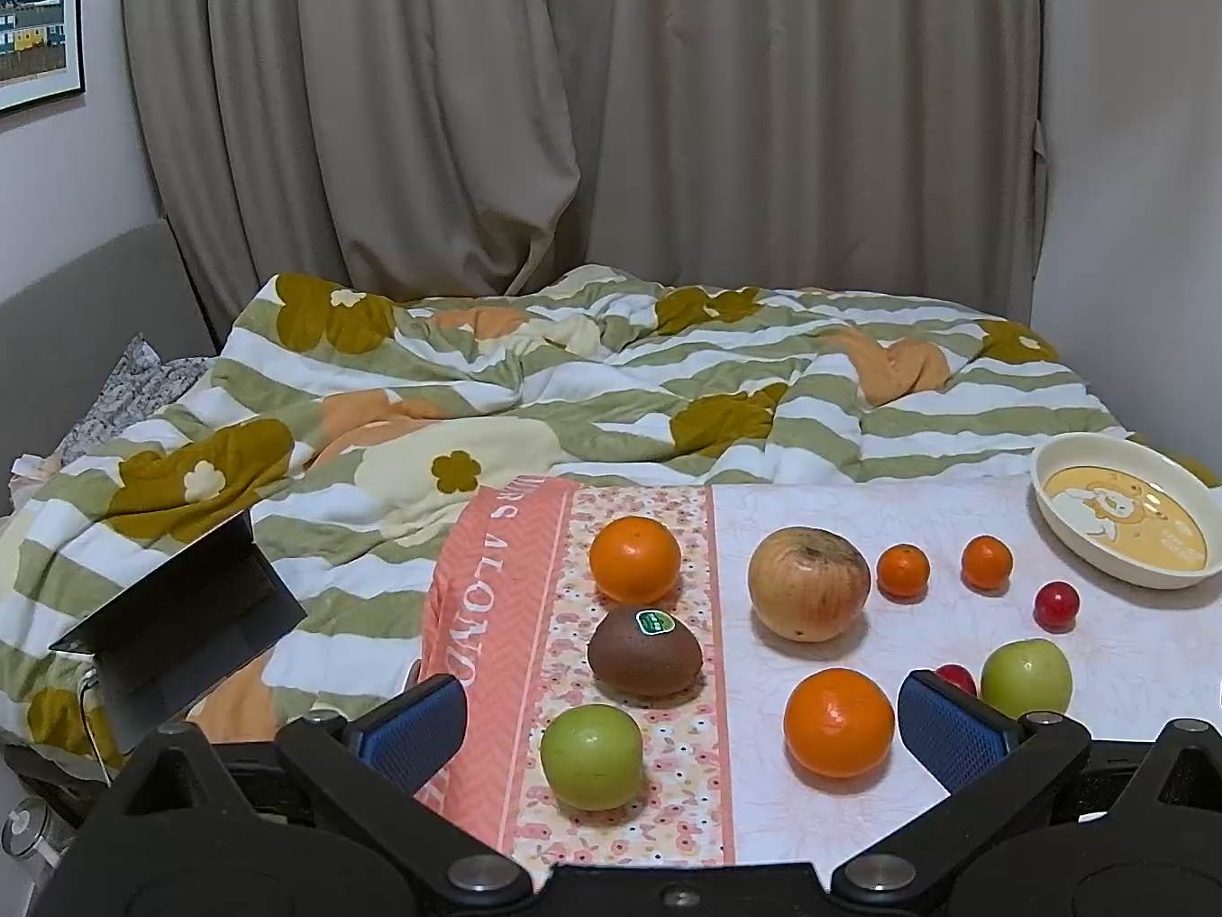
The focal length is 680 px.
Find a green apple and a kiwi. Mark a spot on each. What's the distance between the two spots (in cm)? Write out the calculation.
Green apple: at (1026, 677), depth ≈ 32.1 cm
Kiwi: at (646, 653), depth ≈ 35.9 cm
Difference in the image plane ≈ 20.3 cm
Depth difference = 35.9 − 32.1 = 3.8 cm
Straight-line distance = √(difference in the image plane² + depth difference²) = √(20.3² + 3.8²) = 20.7 cm
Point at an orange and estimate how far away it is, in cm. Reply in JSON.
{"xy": [836, 714], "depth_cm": 31.7}
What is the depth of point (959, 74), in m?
1.217
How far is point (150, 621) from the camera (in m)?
0.638
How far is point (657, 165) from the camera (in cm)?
136.7
